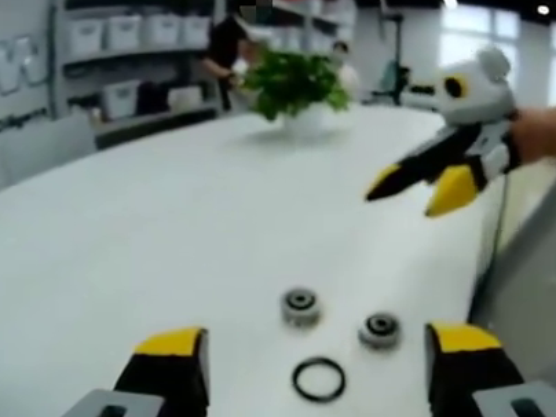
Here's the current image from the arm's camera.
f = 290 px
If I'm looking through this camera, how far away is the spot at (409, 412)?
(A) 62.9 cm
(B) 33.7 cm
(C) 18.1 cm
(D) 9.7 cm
C
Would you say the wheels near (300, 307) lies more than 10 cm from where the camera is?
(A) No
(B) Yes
B
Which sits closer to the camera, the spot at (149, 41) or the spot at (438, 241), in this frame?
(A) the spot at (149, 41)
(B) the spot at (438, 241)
B
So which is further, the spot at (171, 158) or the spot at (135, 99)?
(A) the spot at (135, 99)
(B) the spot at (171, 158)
A
